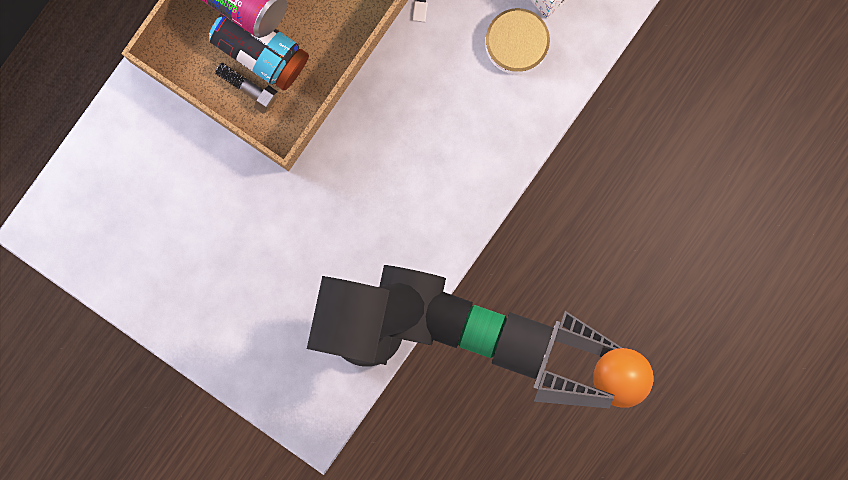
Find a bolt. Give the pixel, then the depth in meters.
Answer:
[248,88], 2.761 meters

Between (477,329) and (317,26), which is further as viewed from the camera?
(317,26)

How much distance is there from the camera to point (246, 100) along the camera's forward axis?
2785mm

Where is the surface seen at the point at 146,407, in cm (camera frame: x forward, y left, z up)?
(357.6, 47.6, -28.8)

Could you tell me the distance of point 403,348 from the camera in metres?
2.768

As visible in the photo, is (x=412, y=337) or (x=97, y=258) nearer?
(x=412, y=337)

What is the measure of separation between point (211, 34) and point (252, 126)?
0.136 meters

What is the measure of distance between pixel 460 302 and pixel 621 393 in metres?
0.212

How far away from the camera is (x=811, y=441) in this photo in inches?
140.70

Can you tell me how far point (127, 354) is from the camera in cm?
358.2

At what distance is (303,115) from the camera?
278.4 cm

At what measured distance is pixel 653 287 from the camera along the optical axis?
11.778 feet

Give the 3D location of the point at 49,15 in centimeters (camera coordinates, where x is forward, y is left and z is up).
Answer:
(361.8, 65.0, 39.0)

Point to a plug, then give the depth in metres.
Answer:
(420, 11), 2.789 metres

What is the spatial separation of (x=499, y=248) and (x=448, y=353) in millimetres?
201

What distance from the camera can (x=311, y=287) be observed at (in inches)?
109.17

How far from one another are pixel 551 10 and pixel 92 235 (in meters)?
0.679

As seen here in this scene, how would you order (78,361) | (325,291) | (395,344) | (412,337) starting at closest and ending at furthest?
(325,291) → (412,337) → (395,344) → (78,361)

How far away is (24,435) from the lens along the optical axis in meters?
3.573
